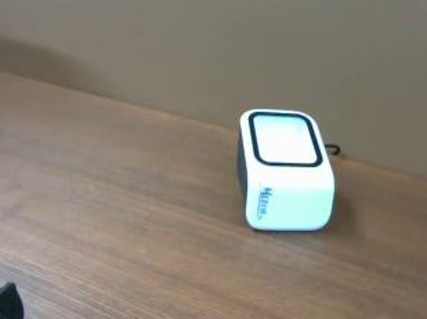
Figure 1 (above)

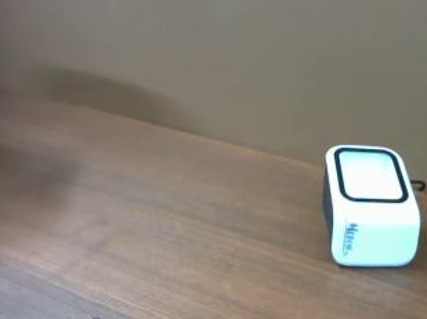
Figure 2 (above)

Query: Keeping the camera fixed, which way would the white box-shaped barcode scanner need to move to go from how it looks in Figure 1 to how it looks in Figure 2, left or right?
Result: right
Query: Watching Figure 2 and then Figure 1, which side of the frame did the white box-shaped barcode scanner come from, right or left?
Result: right
